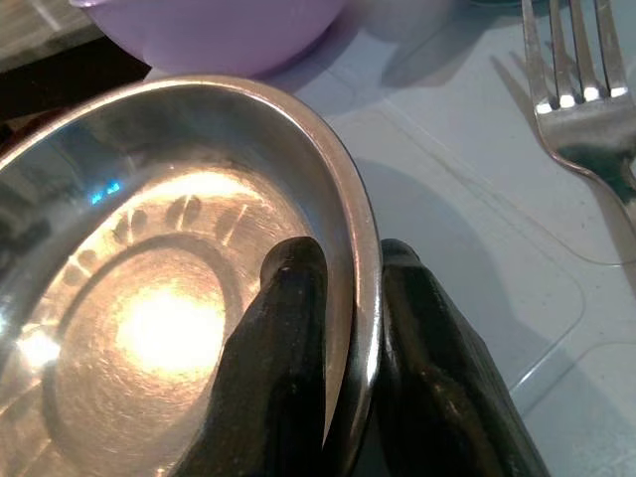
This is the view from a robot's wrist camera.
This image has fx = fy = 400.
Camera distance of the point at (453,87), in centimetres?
15.2
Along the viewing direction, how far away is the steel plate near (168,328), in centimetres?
12.6
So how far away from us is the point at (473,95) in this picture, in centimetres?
14.7
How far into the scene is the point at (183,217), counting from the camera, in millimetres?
145
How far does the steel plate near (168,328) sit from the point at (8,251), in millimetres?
71
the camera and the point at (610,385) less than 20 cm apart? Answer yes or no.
Yes.
